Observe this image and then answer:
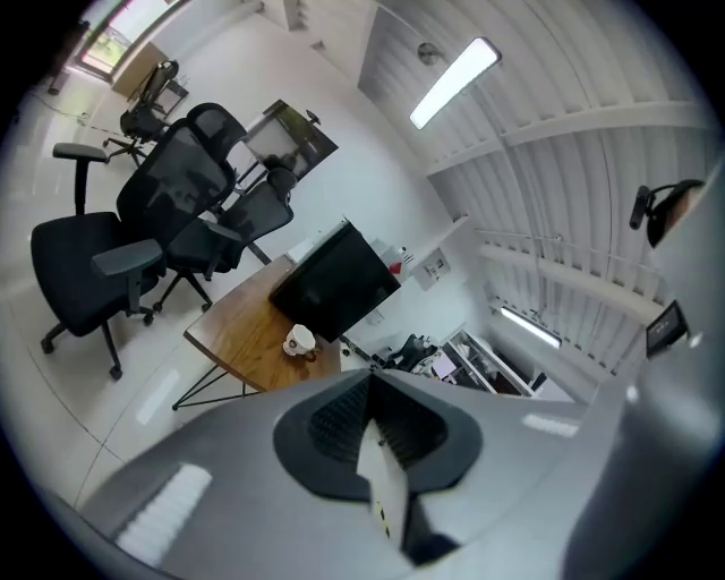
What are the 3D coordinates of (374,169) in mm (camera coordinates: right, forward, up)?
(121, 2063, 1577)

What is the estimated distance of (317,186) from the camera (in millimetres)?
1987

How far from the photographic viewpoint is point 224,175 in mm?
480

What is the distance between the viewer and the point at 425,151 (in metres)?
1.983

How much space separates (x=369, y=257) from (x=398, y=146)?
2.329 meters

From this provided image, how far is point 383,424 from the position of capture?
9.1cm

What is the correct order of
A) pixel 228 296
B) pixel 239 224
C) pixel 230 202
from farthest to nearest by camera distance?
pixel 230 202 → pixel 239 224 → pixel 228 296

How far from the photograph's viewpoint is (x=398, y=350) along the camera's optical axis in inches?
117.85

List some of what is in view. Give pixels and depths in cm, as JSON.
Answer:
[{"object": "cup", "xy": [298, 339], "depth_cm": 55.0}]

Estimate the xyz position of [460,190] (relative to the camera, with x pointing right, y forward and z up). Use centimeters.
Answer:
(138.8, 213.5, 138.7)

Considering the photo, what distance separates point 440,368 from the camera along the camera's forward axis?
8.637 ft

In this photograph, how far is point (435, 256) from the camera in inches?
97.52

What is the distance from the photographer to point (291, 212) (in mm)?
1052

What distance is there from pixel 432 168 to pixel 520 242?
159.7cm

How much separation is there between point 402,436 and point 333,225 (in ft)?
7.653

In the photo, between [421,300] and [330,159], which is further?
[421,300]

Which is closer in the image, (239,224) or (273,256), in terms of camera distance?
(239,224)

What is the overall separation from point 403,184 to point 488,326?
3554 millimetres
